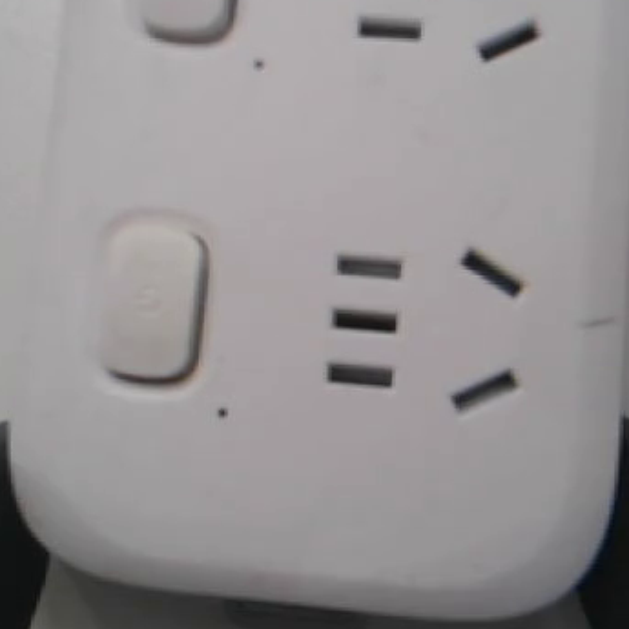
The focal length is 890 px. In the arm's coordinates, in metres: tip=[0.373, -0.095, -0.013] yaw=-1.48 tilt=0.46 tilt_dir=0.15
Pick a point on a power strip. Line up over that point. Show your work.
Power strip: at (327, 343)
Where the gripper would land: (317, 521)
Error right in the image ≈ 0.001 m
Error up in the image ≈ 0.023 m
Image right, in the arm's axes = (cos(yaw), sin(yaw)) = (cos(-1.48), sin(-1.48)) = (0.091, -0.996)
Image up, in the arm's axes = (-sin(yaw), cos(yaw)) = (0.996, 0.091)
Move = error right × image right + error up × image up = 0.001 × (0.091, -0.996) + 0.023 × (0.996, 0.091) = (0.023, 0.001) m
Goal = tip + move = (0.373, -0.095) + (0.023, 0.001) = (0.396, -0.094) m
Length of the move = √(0.023² + 0.001²) = 0.023 m
Lined up before the move (within 0.02 m)? 0.023 ≥ 0.02, so no
